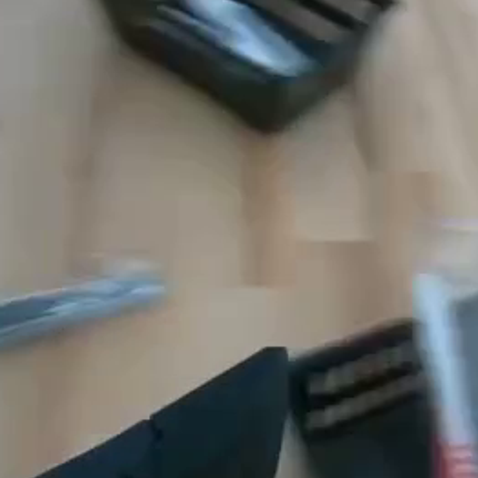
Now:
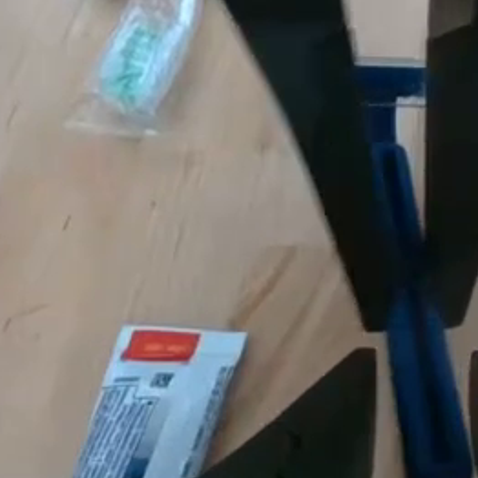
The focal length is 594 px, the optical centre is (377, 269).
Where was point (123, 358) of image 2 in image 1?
out of view
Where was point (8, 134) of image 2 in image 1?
out of view
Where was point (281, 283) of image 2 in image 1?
out of view
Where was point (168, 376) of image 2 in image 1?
out of view
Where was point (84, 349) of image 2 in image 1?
out of view
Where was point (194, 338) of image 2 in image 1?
out of view
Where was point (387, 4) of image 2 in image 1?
out of view
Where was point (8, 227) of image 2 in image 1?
out of view
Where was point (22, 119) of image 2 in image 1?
out of view
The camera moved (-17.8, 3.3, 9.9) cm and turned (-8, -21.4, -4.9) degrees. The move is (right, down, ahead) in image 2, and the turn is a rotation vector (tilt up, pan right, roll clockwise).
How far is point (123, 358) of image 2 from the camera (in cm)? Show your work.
Same point in image 1: out of view, so can't triangulate
Depth by eye: about 15.7 cm
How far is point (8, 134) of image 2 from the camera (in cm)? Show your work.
Same point in image 1: out of view, so can't triangulate
Depth by eye: about 20.6 cm
